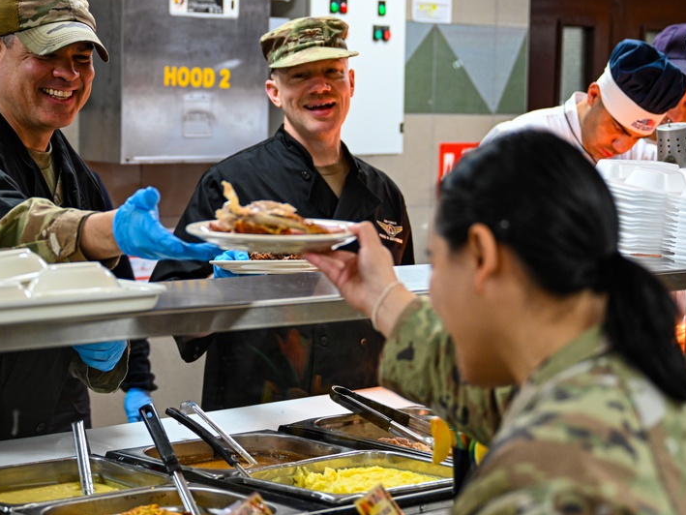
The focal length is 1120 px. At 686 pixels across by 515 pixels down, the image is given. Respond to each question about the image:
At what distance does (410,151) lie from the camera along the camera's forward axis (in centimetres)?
543

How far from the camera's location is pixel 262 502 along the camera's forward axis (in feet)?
5.72

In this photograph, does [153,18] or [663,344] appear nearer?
[663,344]

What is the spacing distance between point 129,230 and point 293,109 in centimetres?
175

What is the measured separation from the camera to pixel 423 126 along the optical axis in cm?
547

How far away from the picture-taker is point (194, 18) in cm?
441

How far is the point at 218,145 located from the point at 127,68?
50 centimetres

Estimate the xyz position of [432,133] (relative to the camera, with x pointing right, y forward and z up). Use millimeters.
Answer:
(433, 5505, 605)

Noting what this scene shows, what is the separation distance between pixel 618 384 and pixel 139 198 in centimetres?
92

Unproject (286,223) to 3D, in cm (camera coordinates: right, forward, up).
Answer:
(-9, 176, 5)

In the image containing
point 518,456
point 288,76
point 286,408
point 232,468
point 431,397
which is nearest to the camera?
point 518,456

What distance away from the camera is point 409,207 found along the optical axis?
17.9 ft

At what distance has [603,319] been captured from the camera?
1189mm

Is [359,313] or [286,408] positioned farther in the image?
[286,408]

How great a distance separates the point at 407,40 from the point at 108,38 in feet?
5.25

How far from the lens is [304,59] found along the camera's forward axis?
3397mm

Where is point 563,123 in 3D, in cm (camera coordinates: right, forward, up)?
(78, 402, 47)

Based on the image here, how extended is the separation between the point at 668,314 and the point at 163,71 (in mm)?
3415

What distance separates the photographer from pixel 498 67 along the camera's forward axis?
571cm

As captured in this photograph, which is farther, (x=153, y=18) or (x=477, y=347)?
(x=153, y=18)

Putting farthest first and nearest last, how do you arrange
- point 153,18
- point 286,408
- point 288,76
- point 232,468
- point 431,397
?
point 153,18, point 288,76, point 286,408, point 232,468, point 431,397

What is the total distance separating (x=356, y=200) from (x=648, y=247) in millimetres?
1273

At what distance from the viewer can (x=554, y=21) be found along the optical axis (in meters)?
6.25
